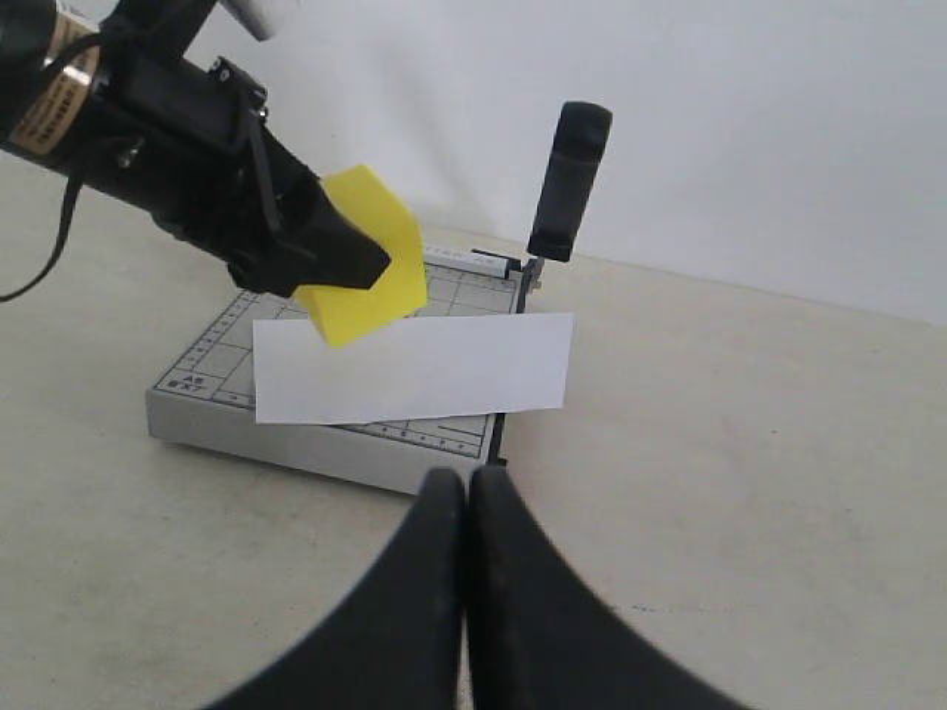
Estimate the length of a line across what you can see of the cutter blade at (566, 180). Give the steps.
Real span ≈ 1.8 cm
Endpoints: (544, 174), (591, 187)
Span in pixels = √((591 − 544)² + (187 − 174)²) = 49 px
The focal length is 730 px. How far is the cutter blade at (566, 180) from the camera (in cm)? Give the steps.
Distance from the camera = focal length × real span ÷ span in pixels = 730 × 1.8 ÷ 49 = 26.8 cm
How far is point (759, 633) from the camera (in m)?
0.344
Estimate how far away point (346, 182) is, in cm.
34.7
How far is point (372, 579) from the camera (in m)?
0.082
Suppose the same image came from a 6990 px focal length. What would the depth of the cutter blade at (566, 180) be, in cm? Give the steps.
Distance from the camera = focal length × real span ÷ span in pixels = 6990 × 1.8 ÷ 49 = 256.8 cm
